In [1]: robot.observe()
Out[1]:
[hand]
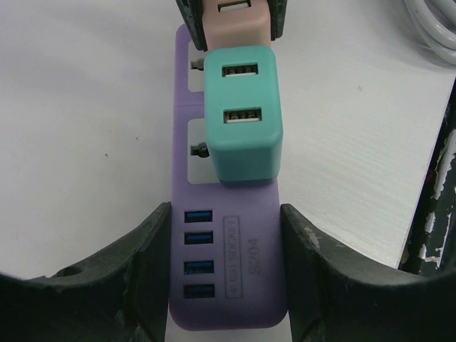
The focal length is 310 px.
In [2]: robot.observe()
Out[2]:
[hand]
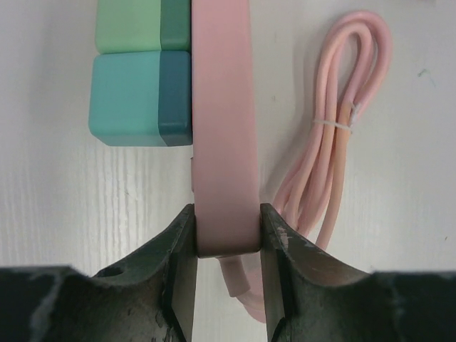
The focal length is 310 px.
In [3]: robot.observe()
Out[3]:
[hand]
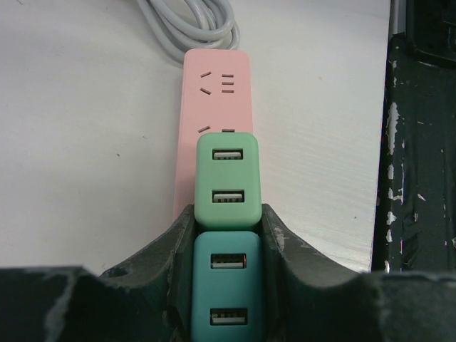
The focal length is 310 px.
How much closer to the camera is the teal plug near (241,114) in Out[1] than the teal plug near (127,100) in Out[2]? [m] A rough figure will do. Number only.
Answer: 0.03
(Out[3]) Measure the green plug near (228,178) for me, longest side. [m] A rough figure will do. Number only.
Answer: 0.04
